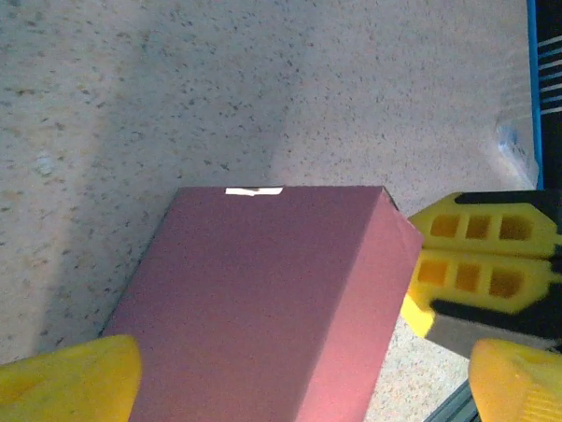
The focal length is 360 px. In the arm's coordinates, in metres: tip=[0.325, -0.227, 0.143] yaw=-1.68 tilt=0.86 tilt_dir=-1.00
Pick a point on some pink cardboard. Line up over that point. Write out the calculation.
Pink cardboard: at (259, 303)
Spot straight below the gripper: (261, 340)
Offset right in the picture ≈ 0.006 m
Offset up in the picture ≈ 0.009 m
Picture right, in the arm's axes = (cos(yaw), sin(yaw)) = (cos(-1.68), sin(-1.68)) = (-0.109, -0.994)
Picture up, in the arm's axes = (-sin(yaw), cos(yaw)) = (0.994, -0.109)
Move = offset right × picture right + offset up × picture up = 0.006 × (-0.109, -0.994) + 0.009 × (0.994, -0.109) = (0.008, -0.007) m
Target = tip + move = (0.325, -0.227) + (0.008, -0.007) = (0.333, -0.234) m
Distance to move = √(0.008² + (-0.007)²) = 0.011 m
Lined up before the move (within 0.02 m)? 0.011 < 0.02, so yes
